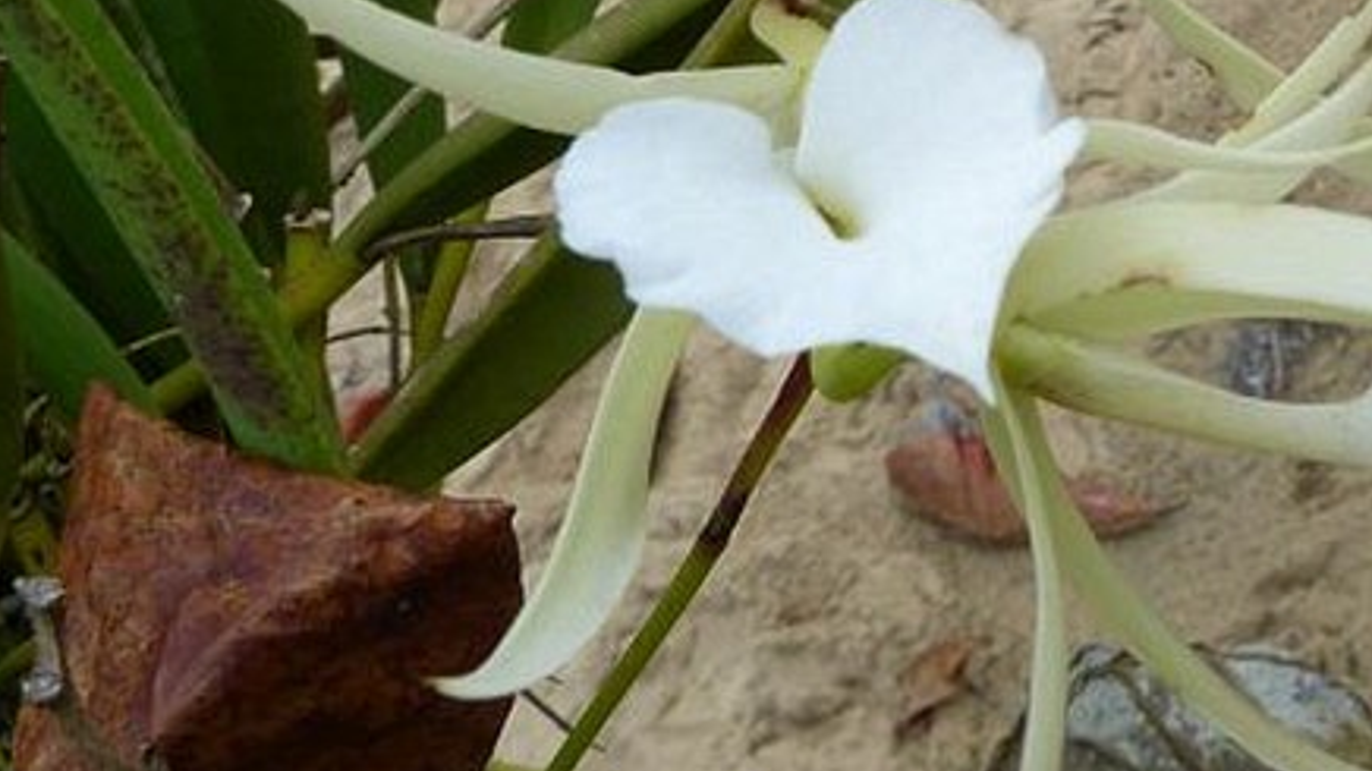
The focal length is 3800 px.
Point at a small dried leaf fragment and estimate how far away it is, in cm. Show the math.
Location: (980, 492)
Edges: (885, 461), (1156, 520)
Apparent size = √((1156 - 885)² + (520 - 461)²) = 277 px
Real size ≈ 5.9 cm
Depth = focal length × real size / apparent size = 3800 × 5.9 / 277 = 80.9 cm
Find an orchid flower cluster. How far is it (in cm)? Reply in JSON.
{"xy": [1043, 297], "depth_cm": 36.4}
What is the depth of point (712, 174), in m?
0.339
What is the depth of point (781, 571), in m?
0.811
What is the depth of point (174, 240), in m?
0.396
